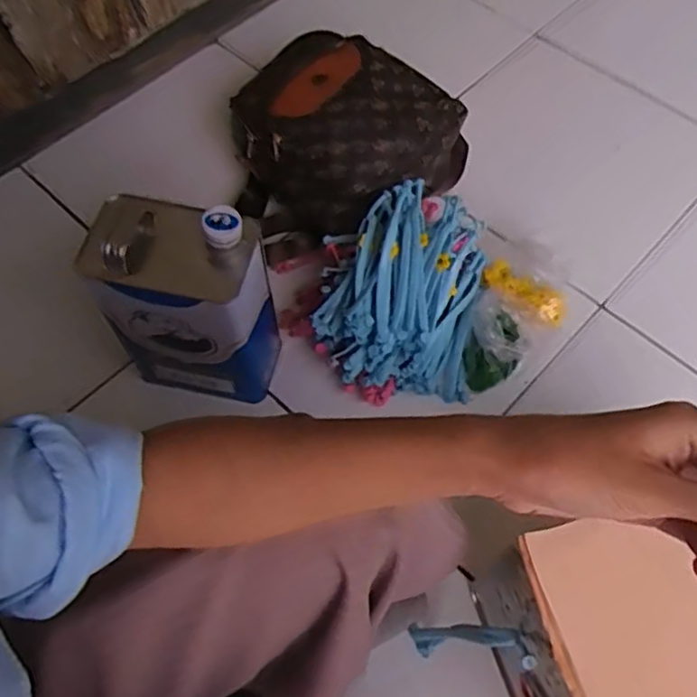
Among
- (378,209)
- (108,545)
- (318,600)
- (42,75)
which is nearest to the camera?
(108,545)

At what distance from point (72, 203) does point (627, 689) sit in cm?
96.1

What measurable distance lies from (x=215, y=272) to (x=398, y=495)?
405 millimetres

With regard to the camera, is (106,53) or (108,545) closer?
(108,545)

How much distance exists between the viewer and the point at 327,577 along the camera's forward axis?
0.360 metres

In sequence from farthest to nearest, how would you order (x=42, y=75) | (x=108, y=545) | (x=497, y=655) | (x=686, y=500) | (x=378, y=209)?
1. (x=42, y=75)
2. (x=378, y=209)
3. (x=497, y=655)
4. (x=108, y=545)
5. (x=686, y=500)

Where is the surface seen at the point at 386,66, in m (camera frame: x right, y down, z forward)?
(0.050, -0.369, 0.867)

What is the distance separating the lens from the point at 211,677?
402 mm

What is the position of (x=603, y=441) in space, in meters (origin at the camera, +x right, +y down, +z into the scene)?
(0.101, 0.037, 0.263)

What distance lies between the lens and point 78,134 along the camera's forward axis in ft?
3.281

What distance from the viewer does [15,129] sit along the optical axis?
0.929 metres

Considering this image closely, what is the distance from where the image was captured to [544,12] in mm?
1188

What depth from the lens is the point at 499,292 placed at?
2.730 ft

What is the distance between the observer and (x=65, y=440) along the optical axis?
12.45 inches

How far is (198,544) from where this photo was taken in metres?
0.349

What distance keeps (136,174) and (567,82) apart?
0.724 metres

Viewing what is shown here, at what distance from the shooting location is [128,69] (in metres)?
1.009

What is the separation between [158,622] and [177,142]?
894 mm

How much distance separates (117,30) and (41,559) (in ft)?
2.916

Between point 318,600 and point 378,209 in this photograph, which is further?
point 378,209

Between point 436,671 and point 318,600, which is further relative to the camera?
point 436,671

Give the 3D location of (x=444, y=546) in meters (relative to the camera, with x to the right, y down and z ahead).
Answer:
(0.077, 0.159, 0.532)

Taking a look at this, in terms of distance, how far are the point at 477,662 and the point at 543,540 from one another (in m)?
0.246
